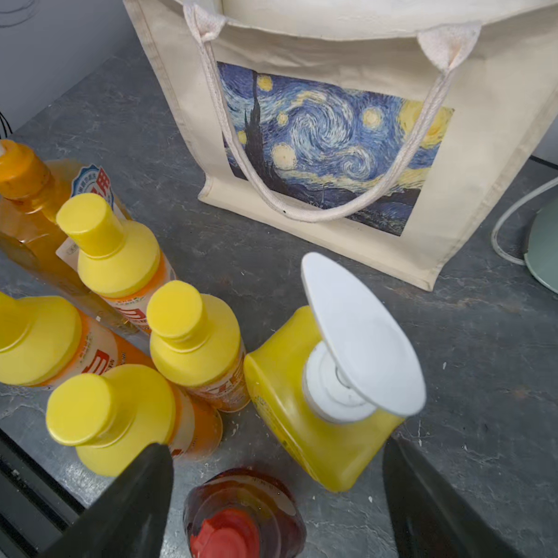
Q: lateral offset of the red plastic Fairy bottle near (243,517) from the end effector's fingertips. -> left by 1.8 centimetres
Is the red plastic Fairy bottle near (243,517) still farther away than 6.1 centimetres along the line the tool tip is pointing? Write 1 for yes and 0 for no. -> 0
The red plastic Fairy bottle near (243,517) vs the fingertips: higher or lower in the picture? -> lower
